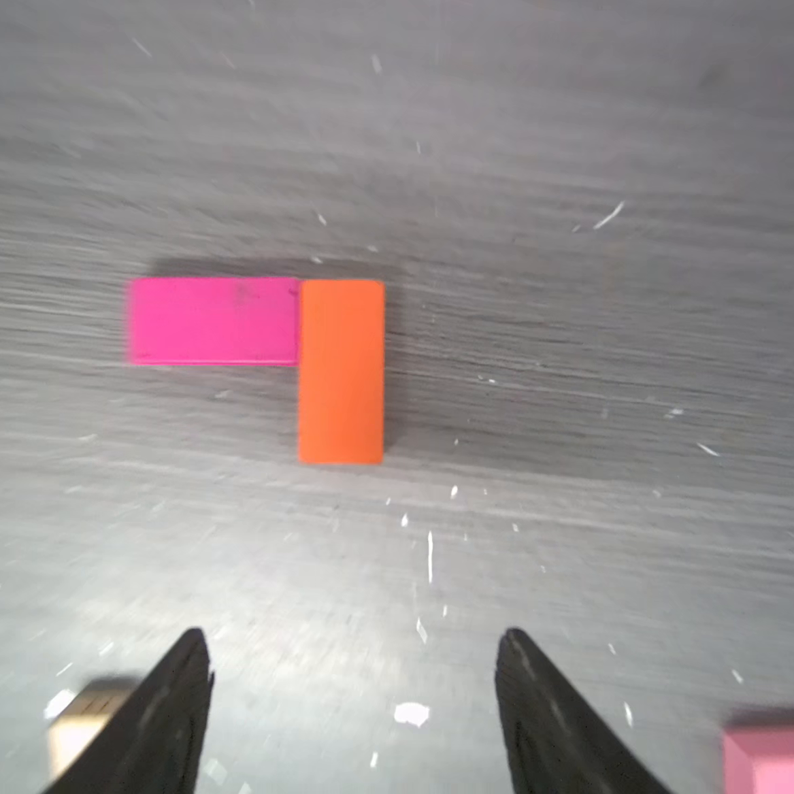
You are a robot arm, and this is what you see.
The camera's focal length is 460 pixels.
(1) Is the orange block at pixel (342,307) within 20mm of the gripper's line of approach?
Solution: no
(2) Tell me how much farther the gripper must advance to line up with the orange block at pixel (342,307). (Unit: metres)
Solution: 0.087m
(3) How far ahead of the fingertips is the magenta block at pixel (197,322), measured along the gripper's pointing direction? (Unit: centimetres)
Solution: 8.7cm
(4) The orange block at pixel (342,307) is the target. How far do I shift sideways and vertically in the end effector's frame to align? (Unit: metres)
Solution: 0.008m left, 0.041m up
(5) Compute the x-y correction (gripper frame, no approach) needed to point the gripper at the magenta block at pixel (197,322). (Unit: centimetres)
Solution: 5.8cm left, 3.7cm up
